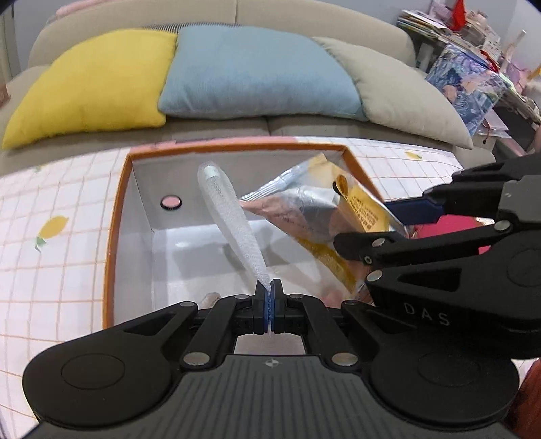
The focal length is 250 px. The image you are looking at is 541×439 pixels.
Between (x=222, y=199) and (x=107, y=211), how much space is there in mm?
233

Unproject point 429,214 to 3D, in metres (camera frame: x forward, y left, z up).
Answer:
(0.137, -0.100, 0.007)

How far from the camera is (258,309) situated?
103 mm

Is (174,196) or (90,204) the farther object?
(90,204)

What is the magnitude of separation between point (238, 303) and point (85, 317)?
219 millimetres

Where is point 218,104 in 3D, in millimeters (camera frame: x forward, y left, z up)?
(404, 93, 215)

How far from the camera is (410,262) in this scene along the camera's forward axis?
0.096 metres

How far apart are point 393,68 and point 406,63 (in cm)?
75.3

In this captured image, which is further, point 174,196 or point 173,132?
point 173,132

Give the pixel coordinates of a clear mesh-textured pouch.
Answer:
[233,222]

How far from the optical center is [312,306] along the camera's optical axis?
9.7cm

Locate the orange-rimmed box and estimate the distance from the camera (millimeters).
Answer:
(116,216), 152 millimeters

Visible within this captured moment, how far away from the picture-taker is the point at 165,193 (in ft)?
0.769

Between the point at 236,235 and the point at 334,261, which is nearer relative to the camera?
the point at 236,235

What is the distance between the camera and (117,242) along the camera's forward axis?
0.486 feet

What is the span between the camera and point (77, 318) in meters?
0.197

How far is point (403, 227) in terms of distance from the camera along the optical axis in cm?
15.8

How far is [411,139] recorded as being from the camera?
55.5cm

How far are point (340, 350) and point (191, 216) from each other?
0.795 ft
